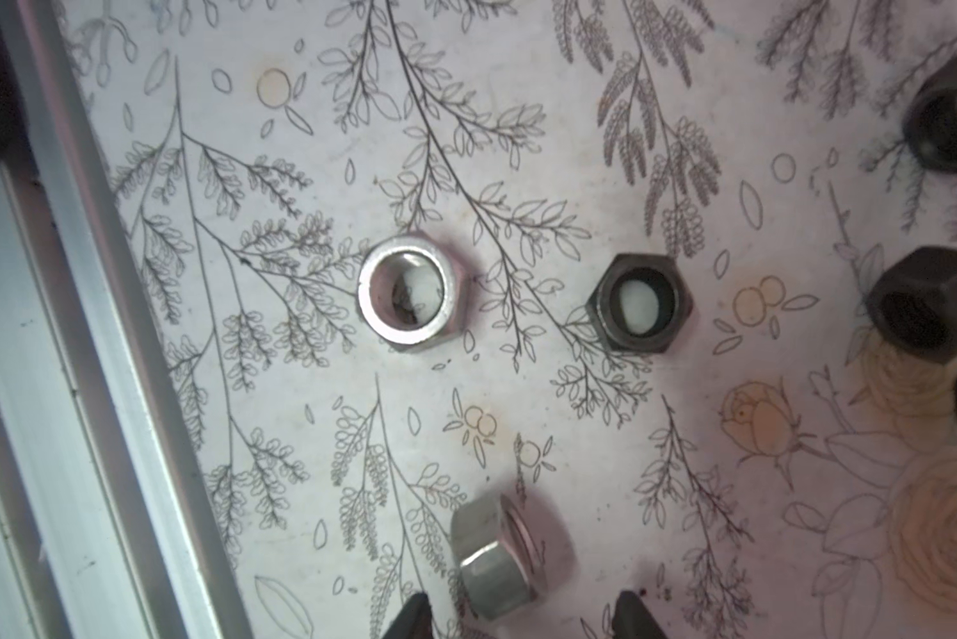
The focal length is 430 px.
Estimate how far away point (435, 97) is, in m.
0.108
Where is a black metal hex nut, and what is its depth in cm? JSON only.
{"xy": [634, 268], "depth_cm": 9.6}
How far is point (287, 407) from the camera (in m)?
0.112
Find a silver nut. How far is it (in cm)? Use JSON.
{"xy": [408, 252], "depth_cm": 9.8}
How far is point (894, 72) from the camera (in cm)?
10.4
